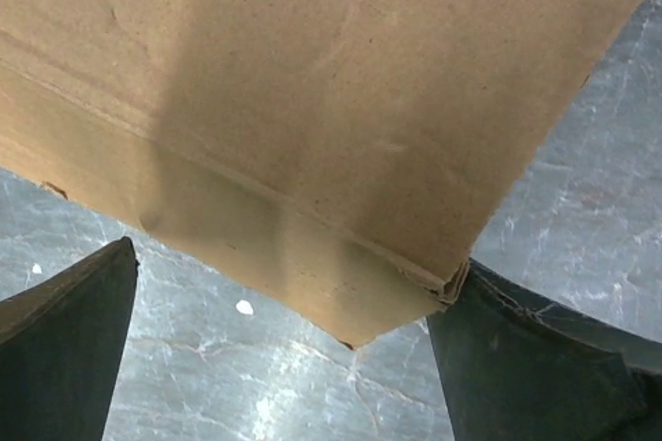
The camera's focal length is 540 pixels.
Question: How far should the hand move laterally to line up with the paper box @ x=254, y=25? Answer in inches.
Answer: About 0.1 inches to the left, I think.

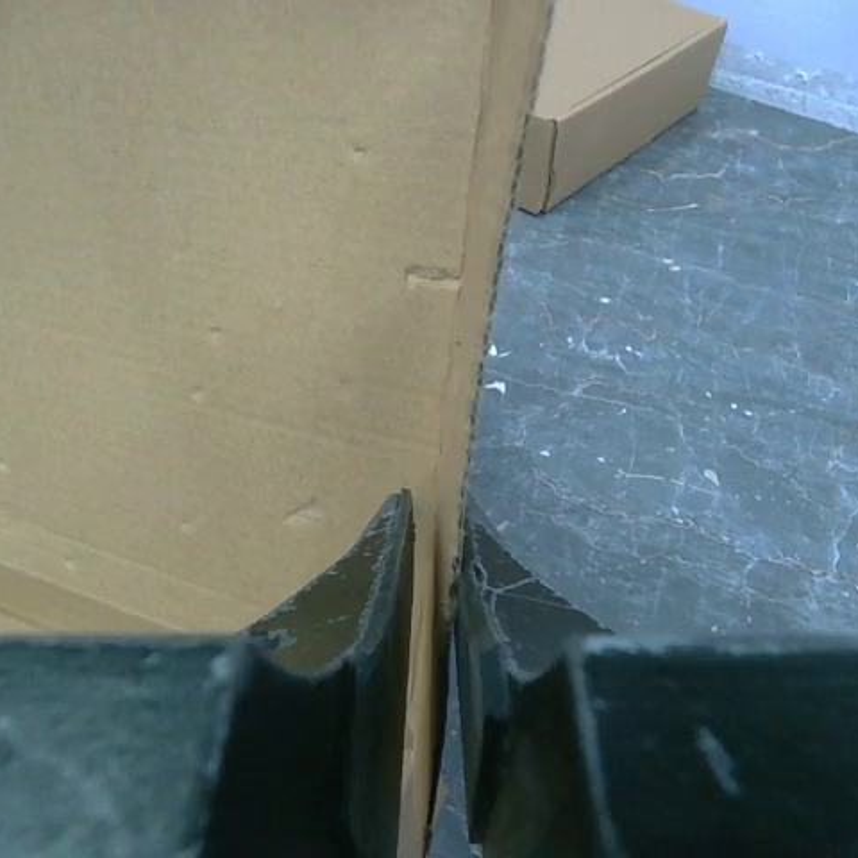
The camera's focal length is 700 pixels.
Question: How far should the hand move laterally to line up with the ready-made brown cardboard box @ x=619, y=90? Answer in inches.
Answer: About 4.4 inches to the right, I think.

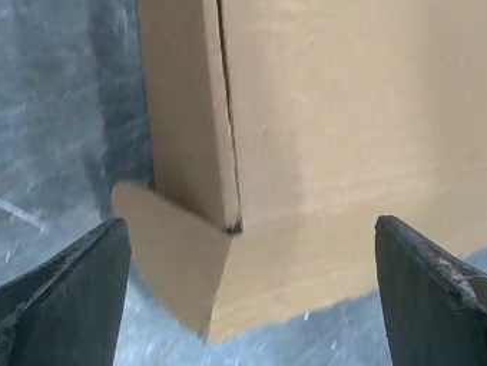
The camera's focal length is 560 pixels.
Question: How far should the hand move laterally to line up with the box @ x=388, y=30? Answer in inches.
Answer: About 2.3 inches to the right, I think.

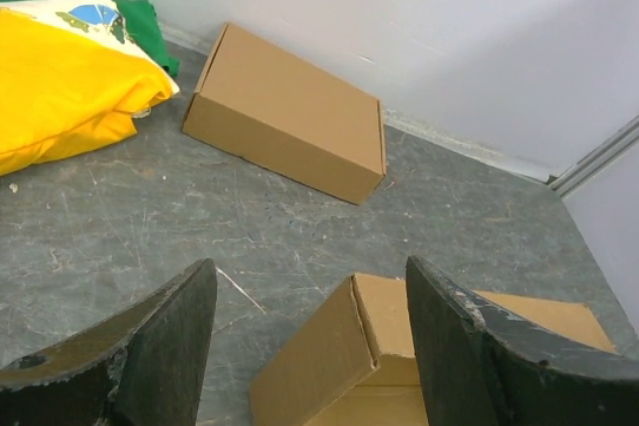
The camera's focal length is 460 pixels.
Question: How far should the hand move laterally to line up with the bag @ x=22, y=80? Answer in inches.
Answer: About 10.4 inches to the left, I think.

